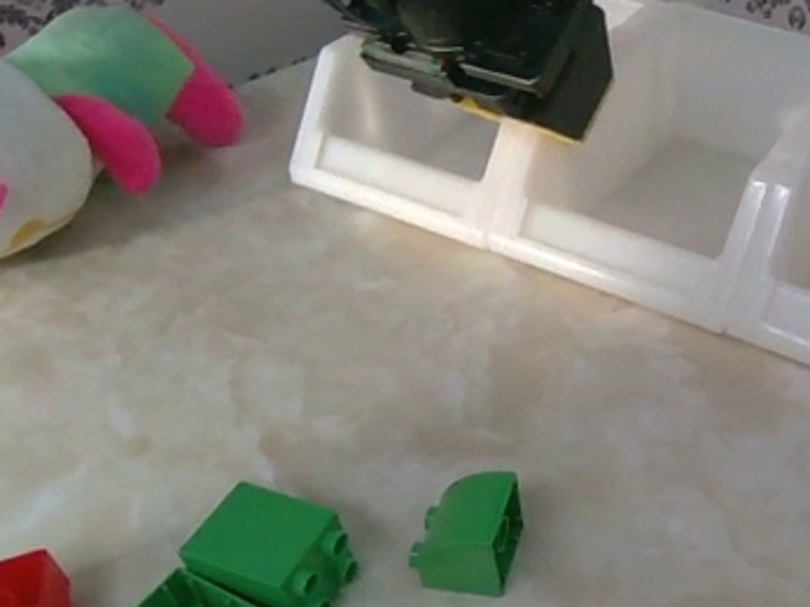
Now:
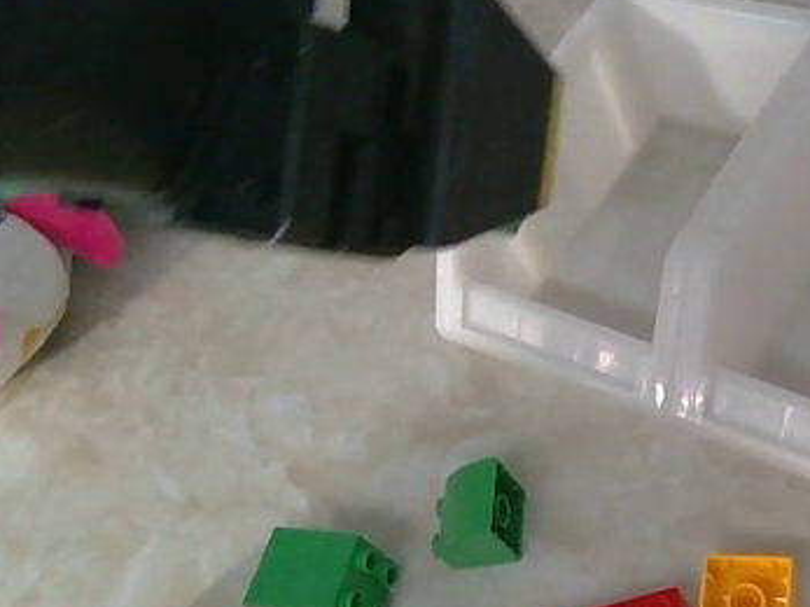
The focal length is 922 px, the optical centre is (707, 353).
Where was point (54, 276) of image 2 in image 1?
[78, 179]
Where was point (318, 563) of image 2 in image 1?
[280, 531]
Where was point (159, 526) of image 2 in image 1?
[94, 457]
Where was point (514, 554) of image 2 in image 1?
[498, 587]
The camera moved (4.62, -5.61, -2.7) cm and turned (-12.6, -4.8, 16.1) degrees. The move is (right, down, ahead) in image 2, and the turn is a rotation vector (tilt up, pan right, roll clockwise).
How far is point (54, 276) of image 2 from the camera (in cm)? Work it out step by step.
Match in image 1: (78, 179)
Lens distortion: too large to triangulate
Estimated depth: about 46.1 cm
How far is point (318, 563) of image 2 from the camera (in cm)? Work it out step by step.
Match in image 1: (280, 531)
Lens distortion: small
Corrected for the turn = (280, 531) rotated by (12.6, 4.8, -16.1) degrees = (415, 420)
Disparity in y = 420 - 563 = -143 px
Pixels from centre = 420 - 353 = 67 px
Depth = (focal length * move down - pixels from centre * move ahead) / disparity = (922 * (-5.61) - 67 * (-2.7)) / (-143) = (-5172.42 - (-180.9)) / (-143) = -4991.52 / (-143) = 34.9 cm
